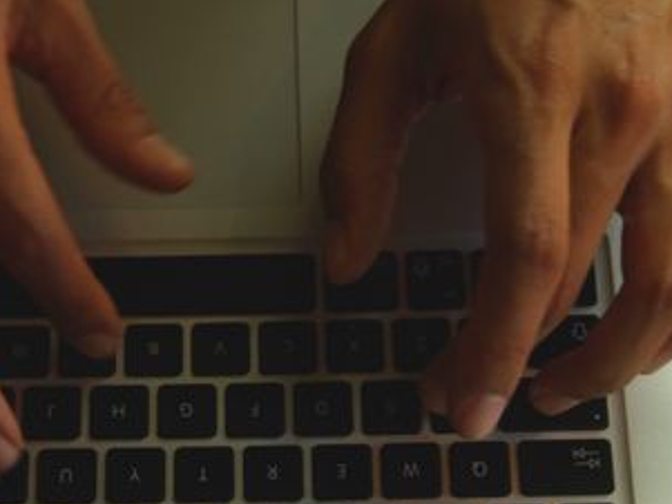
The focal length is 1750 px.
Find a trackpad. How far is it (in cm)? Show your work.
Position in the image: (193, 99)
Opposite edges: (45, 166), (293, 52)
Span in pixels = √((293 − 45)² + (166 − 52)²) = 273 px
True span ≈ 7.8 cm
Depth = focal length × true span / span in pixels = 1750 × 7.8 / 273 = 50.0 cm
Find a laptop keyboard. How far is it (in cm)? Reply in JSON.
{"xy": [128, 464], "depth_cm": 47.6}
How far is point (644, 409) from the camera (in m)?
0.478
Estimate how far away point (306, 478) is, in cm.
47.3
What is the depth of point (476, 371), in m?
0.447
